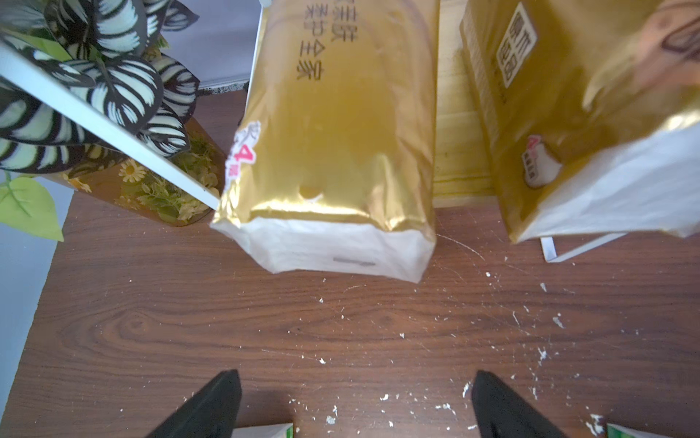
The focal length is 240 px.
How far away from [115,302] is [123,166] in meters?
0.204

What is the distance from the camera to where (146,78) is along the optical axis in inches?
6.29

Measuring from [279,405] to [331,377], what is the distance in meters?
0.066

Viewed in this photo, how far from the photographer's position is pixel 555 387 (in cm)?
24.8

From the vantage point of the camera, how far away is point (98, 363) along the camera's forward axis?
32.7cm

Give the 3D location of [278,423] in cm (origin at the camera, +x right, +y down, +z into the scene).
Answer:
(-8.0, 19.7, 27.6)

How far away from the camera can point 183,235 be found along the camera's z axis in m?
0.362

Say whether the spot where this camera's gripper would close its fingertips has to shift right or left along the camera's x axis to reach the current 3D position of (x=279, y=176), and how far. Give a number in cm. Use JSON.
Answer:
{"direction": "left", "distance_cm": 2.4}

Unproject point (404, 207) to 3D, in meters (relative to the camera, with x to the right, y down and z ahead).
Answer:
(0.017, -0.008, 0.079)

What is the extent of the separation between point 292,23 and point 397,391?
0.988ft

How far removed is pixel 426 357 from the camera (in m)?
0.272

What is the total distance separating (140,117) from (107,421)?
1.203 ft

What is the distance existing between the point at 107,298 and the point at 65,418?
14.1cm

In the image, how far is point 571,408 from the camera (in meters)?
0.242

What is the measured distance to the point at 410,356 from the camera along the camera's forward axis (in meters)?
0.274

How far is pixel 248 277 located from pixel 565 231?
0.323 meters

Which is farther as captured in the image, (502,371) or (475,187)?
(502,371)

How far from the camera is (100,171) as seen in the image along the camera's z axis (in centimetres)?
25.1

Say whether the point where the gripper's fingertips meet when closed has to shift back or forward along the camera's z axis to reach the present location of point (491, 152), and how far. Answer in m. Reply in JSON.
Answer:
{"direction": "forward", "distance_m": 0.046}

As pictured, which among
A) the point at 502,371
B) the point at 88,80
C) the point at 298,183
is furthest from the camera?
the point at 502,371

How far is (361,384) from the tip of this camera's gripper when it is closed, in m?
0.207

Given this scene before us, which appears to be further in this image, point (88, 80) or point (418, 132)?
point (88, 80)

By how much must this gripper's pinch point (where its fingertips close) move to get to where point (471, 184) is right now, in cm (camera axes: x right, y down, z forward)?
(7.3, -7.9, 5.3)

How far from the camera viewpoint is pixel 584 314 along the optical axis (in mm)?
262

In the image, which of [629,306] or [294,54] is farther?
[629,306]

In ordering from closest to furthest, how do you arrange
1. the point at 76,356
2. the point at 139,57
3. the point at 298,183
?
the point at 298,183 < the point at 139,57 < the point at 76,356

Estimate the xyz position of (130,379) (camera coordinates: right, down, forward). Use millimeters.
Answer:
(-282, 172, 314)
